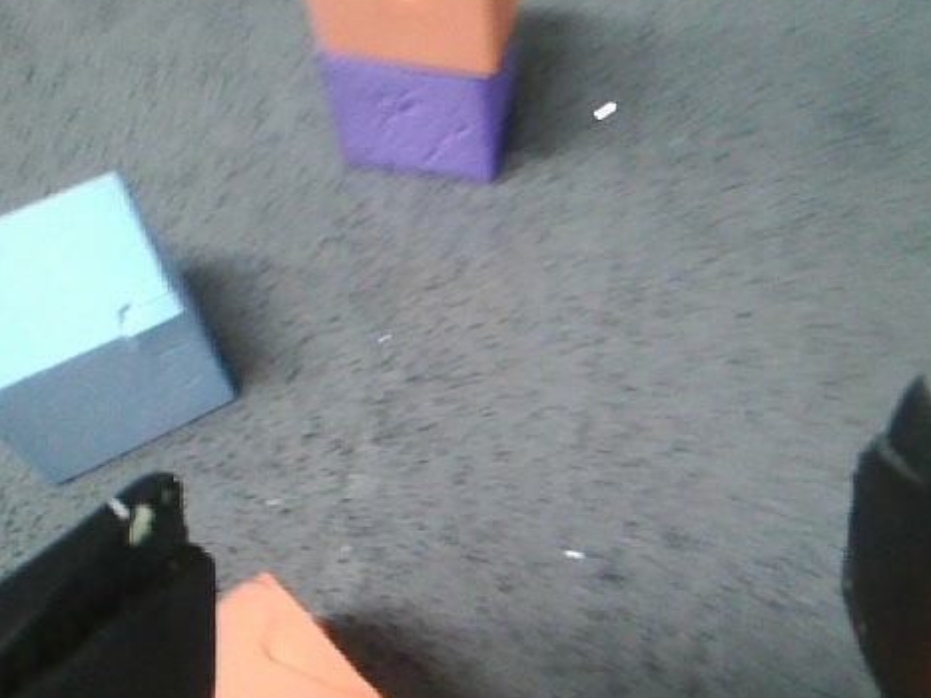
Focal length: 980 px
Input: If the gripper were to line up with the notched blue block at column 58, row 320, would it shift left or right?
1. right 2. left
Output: 2.
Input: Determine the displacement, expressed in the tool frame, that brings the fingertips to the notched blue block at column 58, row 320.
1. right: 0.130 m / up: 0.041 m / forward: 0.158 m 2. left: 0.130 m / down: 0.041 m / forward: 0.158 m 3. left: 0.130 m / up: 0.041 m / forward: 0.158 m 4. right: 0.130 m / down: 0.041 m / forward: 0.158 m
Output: 2.
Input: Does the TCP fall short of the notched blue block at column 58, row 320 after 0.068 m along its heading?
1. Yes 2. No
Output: 1.
